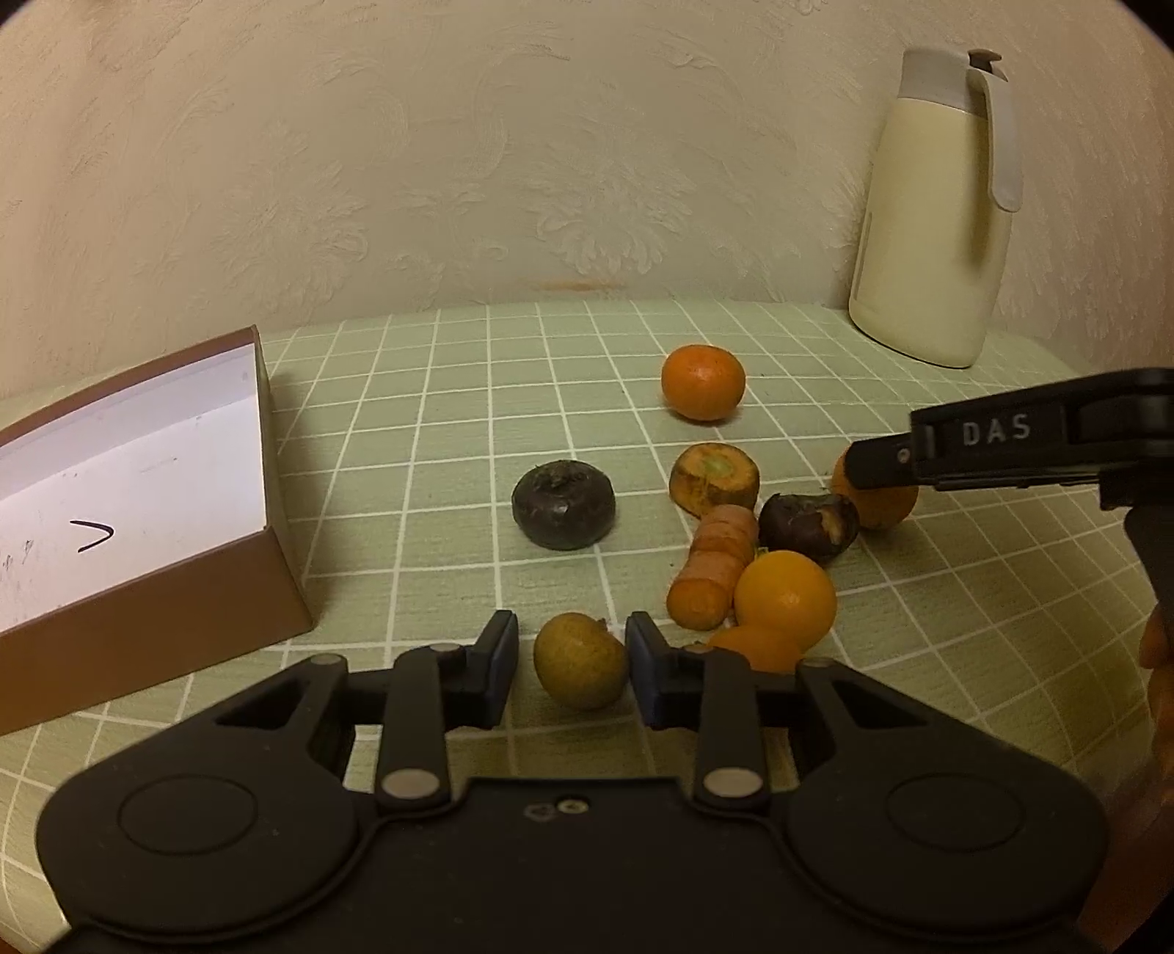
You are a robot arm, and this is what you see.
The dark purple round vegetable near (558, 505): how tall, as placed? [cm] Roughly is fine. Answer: 2
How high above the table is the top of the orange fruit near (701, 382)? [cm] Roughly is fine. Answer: 4
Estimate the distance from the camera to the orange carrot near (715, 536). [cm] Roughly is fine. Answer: 18
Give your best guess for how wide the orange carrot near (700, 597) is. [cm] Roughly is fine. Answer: 2
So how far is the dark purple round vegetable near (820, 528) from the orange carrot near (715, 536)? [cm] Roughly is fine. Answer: 4
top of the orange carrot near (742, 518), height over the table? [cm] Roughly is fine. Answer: 2
